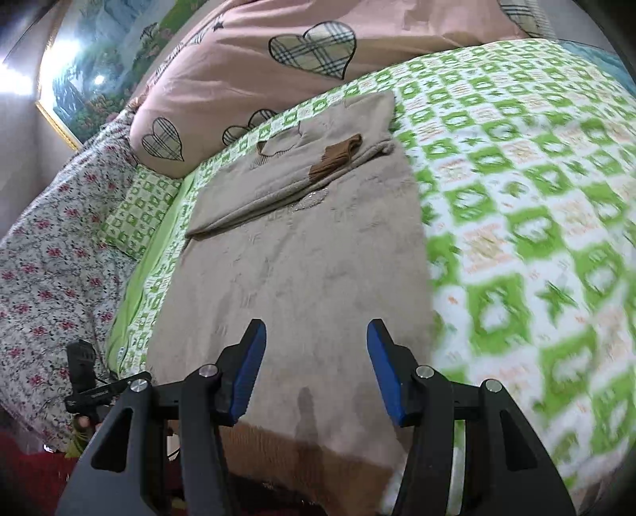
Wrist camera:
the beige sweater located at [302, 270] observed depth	22.6 centimeters
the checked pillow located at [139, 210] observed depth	68.5 centimeters
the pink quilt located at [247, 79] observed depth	44.8 centimeters
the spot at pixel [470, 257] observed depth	13.4 centimeters
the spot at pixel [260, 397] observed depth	16.3 centimeters
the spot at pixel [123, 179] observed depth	66.4 centimeters
